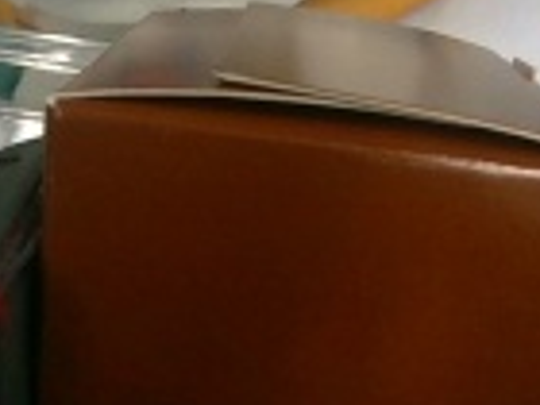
> what is distance of the surface at (422, 144) to the camera
Give it in inches. Format: JSON
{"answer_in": 2.9}
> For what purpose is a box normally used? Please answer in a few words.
Holding or packaging items
> Say the depth of the brown box at (322, 368). Give it in inches. Format: JSON
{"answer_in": 3.1}
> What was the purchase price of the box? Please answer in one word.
Unknown
> Give the depth of the surface at (44, 360) relative to the camera. Give it in inches. Format: JSON
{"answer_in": 3.1}
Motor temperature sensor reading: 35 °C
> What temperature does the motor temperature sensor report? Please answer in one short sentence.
The motor temperature sensor reports 35 °C.
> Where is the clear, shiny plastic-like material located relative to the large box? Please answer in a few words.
Next to it, on the left
